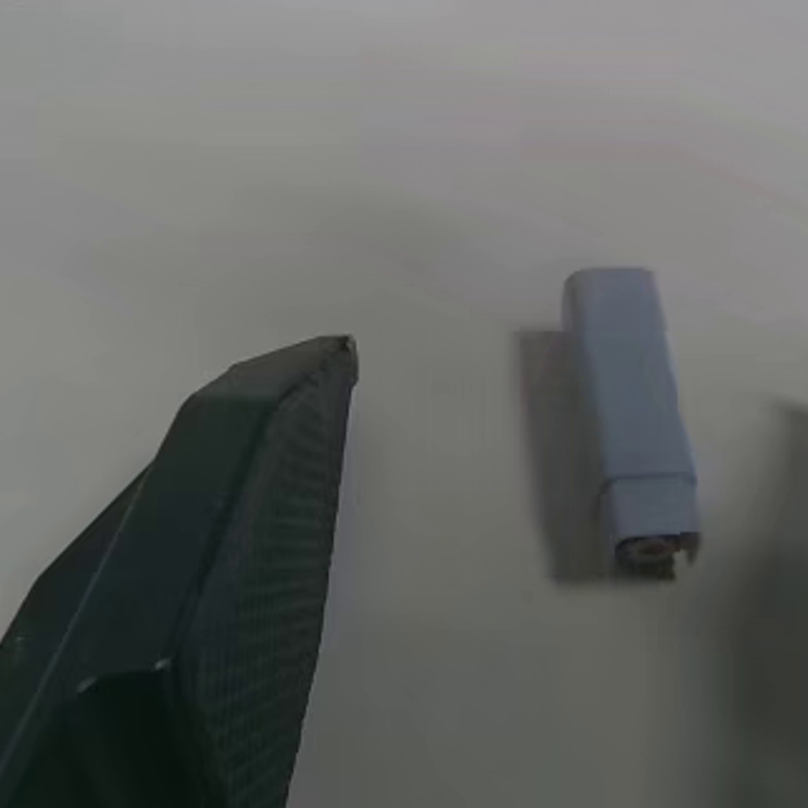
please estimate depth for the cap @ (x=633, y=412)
9.7 cm
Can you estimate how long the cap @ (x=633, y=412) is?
3.3 cm
